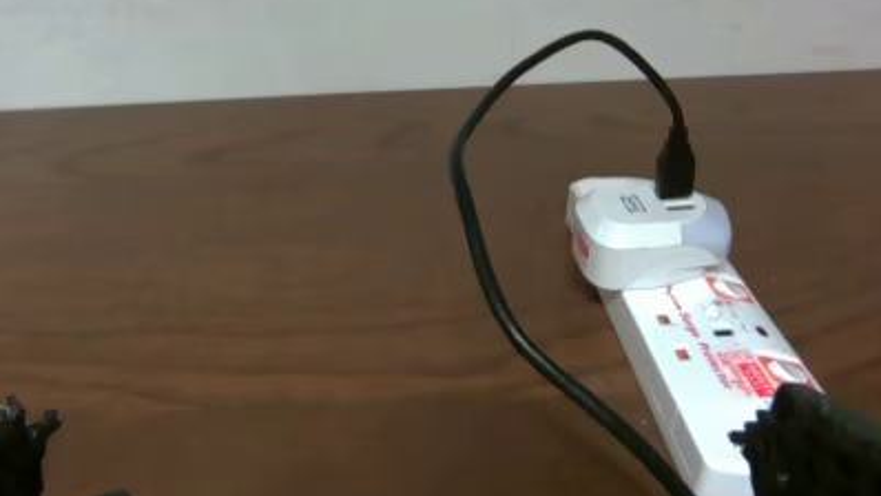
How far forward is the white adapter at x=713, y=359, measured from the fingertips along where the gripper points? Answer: roughly 17.1 cm
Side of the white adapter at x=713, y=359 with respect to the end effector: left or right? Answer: right
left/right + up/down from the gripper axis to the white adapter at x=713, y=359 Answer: right 13.6 cm / down 11.0 cm
